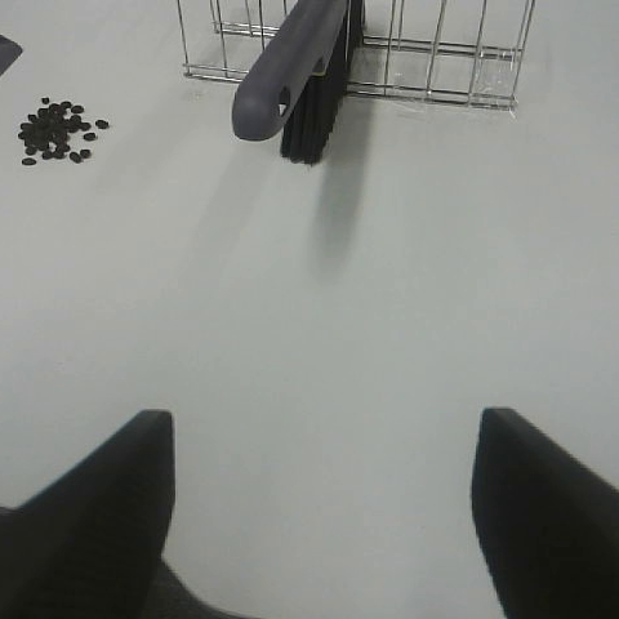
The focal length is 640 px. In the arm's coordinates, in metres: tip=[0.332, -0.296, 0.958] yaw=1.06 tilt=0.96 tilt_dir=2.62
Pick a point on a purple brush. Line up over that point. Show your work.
Purple brush: at (297, 65)
Spot straight below the gripper: below the picture
Offset right in the picture ≈ -0.008 m
Offset up in the picture ≈ 0.282 m
Picture right, in the arm's axes = (cos(yaw), sin(yaw)) = (cos(1.06), sin(1.06)) = (0.489, 0.872)
Picture up, in the arm's axes = (-sin(yaw), cos(yaw)) = (-0.872, 0.489)
Move = offset right × picture right + offset up × picture up = -0.008 × (0.489, 0.872) + 0.282 × (-0.872, 0.489) = (-0.250, 0.131) m
New position = tip + move = (0.332, -0.296) + (-0.250, 0.131) = (0.082, -0.165) m
Distance to move = √((-0.250)² + 0.131²) = 0.282 m
Lined up before the move (within 0.02 m)? 0.282 ≥ 0.02, so no
